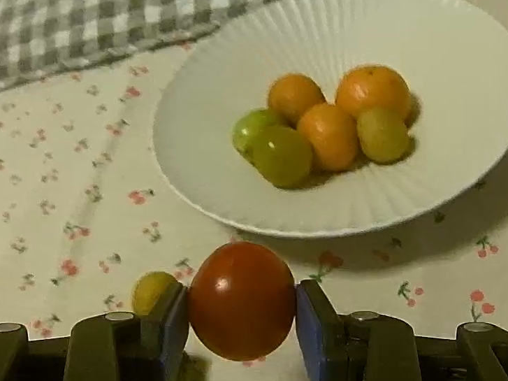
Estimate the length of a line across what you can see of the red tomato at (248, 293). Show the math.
Real size ≈ 3.1 cm
Edge pixels: (213, 352), (273, 252)
Apparent size = sqrt((273 - 213)^2 + (352 - 252)^2) = 117 px
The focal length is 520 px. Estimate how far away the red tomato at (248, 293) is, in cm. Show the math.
Distance from the camera = focal length * real size / apparent size = 520 * 3.1 / 117 = 13.8 cm
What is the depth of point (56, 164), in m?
0.368
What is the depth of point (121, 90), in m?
0.405
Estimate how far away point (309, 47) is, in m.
0.343
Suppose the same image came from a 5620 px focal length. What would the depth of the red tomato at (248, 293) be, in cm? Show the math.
Distance from the camera = focal length * real size / apparent size = 5620 * 3.1 / 117 = 148.9 cm
